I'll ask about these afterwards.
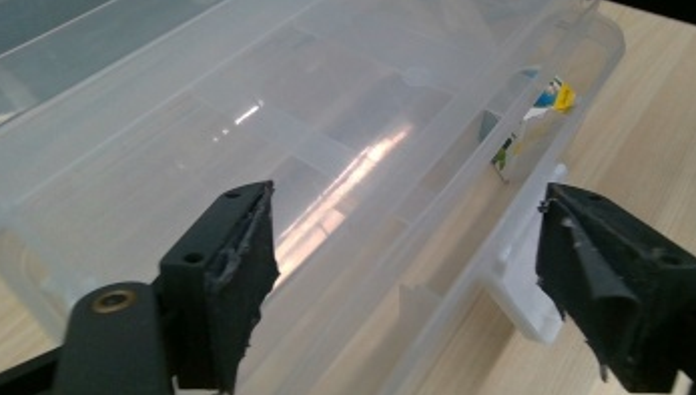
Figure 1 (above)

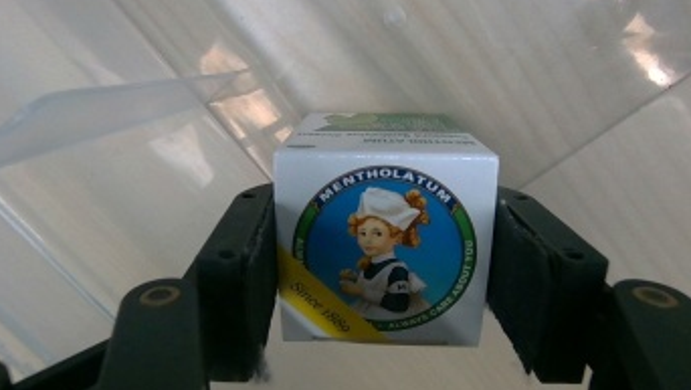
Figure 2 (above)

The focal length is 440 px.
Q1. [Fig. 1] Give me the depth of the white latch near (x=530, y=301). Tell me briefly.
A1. Maybe 0.197 m.

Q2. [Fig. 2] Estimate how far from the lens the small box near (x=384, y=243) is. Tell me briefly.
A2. Approximately 0.086 m.

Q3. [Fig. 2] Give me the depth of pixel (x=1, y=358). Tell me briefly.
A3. Estimated at 0.194 m.

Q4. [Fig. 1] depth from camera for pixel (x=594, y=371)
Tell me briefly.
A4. Close to 0.236 m.

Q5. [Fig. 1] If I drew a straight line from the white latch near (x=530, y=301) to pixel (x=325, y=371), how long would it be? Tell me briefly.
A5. roughly 0.121 m

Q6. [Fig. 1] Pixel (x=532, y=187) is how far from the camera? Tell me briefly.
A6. Roughly 0.195 m from the viewpoint.

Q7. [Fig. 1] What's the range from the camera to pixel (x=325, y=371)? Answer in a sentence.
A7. I'd say 0.250 m.

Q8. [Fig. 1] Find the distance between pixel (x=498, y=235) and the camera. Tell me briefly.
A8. 0.181 m from the camera.

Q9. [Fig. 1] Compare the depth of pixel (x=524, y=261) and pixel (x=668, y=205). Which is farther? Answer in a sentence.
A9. Pixel (x=668, y=205) is farther.

